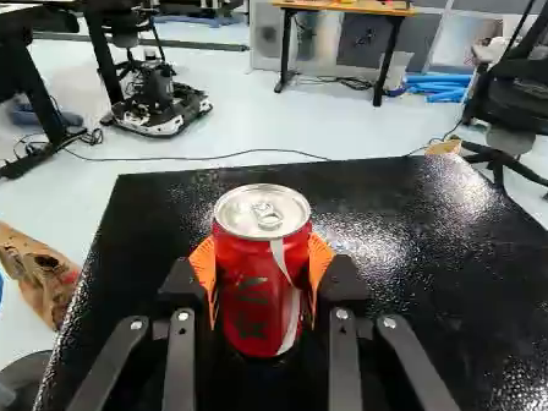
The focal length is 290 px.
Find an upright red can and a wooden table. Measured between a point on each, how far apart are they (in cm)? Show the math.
Upright red can: at (259, 272), depth ≈ 16.0 cm
Wooden table: at (341, 6), depth ≈ 209.7 cm
Offset across the image ≈ 152.6 cm
Depth offset = 209.7 - 16.0 = 193.7 cm
Total distance = √(offset across the image² + depth offset²) = √(152.6² + 193.7²) = 246.6 cm
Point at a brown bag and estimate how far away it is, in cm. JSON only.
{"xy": [36, 267], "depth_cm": 84.7}
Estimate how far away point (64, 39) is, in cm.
388.8
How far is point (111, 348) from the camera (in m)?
0.11
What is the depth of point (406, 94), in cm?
266.6
